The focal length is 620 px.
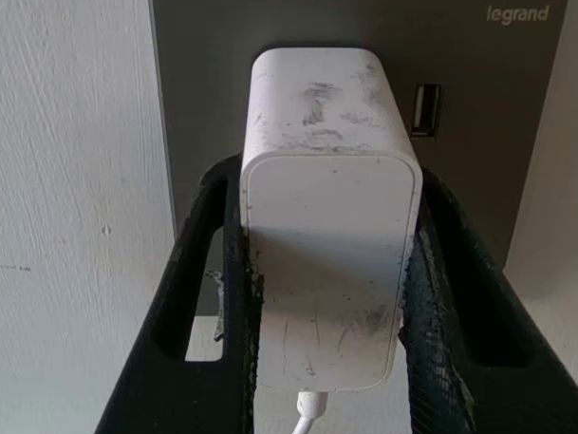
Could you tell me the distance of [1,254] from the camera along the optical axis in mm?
175

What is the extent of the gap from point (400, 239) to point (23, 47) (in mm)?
103

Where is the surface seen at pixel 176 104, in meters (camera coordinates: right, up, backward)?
(-0.027, 0.027, -0.145)

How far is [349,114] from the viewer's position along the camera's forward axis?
0.11 m

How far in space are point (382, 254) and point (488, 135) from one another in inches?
2.31

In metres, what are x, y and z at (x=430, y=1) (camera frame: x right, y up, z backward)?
(0.030, 0.046, -0.133)

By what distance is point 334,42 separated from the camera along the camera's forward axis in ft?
0.45

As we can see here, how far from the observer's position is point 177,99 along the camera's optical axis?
0.14 metres

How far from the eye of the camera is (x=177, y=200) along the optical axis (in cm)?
15.9

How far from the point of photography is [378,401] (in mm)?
209

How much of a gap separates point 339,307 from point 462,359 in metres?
0.03

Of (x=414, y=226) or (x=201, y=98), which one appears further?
(x=201, y=98)

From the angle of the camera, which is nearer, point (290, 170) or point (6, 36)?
point (290, 170)

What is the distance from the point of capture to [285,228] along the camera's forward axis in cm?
10.5

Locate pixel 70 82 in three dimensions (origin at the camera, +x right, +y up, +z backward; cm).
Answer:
(-5.5, 3.4, -15.2)

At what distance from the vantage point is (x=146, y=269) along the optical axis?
0.591 feet

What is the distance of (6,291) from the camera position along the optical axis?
18.1cm

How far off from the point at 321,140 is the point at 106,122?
77 mm

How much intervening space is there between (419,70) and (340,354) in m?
0.07

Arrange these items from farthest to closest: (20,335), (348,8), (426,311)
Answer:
(20,335)
(348,8)
(426,311)

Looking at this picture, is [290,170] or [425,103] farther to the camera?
[425,103]

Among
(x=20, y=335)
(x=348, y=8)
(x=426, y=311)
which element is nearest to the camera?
(x=426, y=311)

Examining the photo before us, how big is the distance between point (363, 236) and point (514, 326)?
0.094 feet
